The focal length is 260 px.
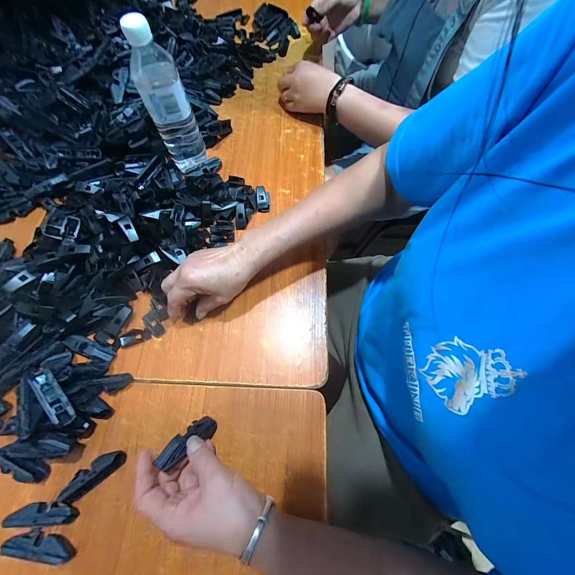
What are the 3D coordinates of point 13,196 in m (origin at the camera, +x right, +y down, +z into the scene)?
(-0.499, -0.166, 0.477)

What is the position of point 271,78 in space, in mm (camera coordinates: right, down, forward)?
(-38, -489, 615)

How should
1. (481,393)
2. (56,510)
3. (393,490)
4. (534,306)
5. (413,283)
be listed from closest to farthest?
(534,306) < (481,393) < (413,283) < (56,510) < (393,490)

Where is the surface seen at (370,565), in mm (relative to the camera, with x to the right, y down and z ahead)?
(76, 257, 244)

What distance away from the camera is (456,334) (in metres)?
0.22

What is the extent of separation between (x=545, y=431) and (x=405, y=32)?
0.71 m

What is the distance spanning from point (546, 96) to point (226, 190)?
1.370 feet

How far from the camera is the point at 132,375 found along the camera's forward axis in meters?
0.36

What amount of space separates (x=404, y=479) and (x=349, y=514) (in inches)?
3.45

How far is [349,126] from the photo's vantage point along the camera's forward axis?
52.1 centimetres

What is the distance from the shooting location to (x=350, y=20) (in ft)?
2.05

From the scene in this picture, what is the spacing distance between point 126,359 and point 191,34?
0.69 metres

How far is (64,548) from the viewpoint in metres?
0.29

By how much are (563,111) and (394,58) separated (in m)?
0.59

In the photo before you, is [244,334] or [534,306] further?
[244,334]

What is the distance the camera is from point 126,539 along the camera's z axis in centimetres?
29.5

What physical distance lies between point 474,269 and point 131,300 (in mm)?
437

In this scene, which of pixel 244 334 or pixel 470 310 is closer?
pixel 470 310

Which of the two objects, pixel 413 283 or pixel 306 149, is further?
pixel 306 149

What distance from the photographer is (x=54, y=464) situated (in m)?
0.33

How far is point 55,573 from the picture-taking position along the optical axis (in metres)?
0.29

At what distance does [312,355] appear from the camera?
14.34 inches

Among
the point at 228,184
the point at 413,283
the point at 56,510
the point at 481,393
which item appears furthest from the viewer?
the point at 228,184
